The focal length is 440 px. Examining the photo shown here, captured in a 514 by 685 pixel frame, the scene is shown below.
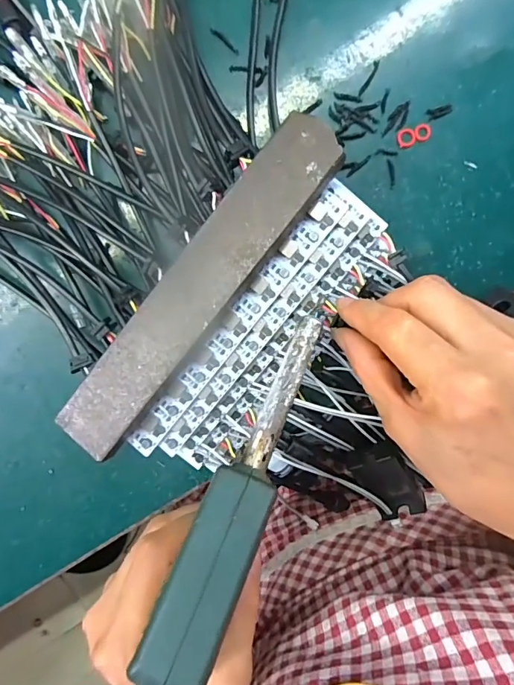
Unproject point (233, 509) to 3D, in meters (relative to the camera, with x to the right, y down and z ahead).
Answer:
(-0.009, 0.066, 0.172)

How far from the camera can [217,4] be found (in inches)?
9.71

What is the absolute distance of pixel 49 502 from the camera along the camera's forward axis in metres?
0.289

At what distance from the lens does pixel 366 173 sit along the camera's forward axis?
25.7 centimetres

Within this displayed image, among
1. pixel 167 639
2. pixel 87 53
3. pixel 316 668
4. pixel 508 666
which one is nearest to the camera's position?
pixel 167 639

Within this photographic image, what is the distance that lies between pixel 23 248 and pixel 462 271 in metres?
0.261

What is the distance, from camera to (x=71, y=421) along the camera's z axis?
23.1 centimetres

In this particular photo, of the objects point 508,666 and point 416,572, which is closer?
point 508,666

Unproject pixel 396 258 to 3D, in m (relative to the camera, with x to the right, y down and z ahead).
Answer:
(0.077, -0.046, 0.240)

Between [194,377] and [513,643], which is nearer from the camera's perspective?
[513,643]

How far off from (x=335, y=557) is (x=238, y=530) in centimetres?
17.4

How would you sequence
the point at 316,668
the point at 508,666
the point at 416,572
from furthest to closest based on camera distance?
the point at 416,572
the point at 316,668
the point at 508,666

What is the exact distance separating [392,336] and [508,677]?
14.3cm

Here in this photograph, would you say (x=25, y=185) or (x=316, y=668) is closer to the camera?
(x=316, y=668)

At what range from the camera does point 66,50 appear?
23.4cm

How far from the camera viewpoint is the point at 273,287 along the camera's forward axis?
0.771 feet

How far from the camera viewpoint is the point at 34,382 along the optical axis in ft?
0.909

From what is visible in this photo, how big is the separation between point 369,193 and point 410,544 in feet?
0.762

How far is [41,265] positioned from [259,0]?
0.195 meters

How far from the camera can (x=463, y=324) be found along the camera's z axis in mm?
186

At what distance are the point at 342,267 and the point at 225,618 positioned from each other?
17.8 cm

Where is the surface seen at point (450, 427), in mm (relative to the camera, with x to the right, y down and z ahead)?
(77, 34, 174)

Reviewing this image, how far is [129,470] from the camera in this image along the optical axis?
0.931 ft
